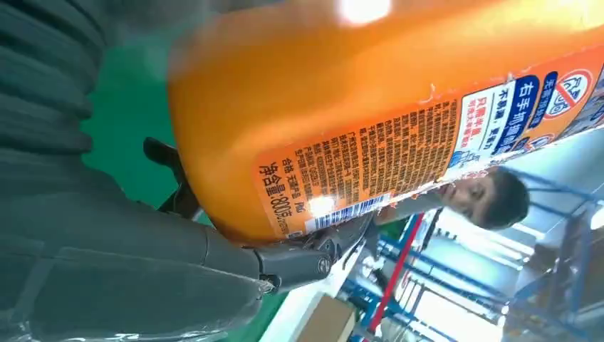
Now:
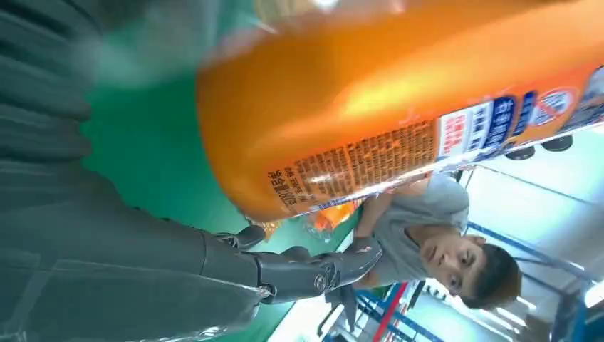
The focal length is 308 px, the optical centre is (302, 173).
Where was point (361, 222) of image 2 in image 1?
hidden
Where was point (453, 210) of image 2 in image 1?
hidden
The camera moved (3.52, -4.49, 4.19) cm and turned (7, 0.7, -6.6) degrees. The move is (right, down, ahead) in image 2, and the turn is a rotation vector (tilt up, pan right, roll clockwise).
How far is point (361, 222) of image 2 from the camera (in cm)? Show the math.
Match in image 1: hidden, so can't triangulate
Estimated depth ~ 93.8 cm
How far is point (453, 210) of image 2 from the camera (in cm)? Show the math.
Match in image 1: hidden, so can't triangulate
Estimated depth ~ 84.3 cm
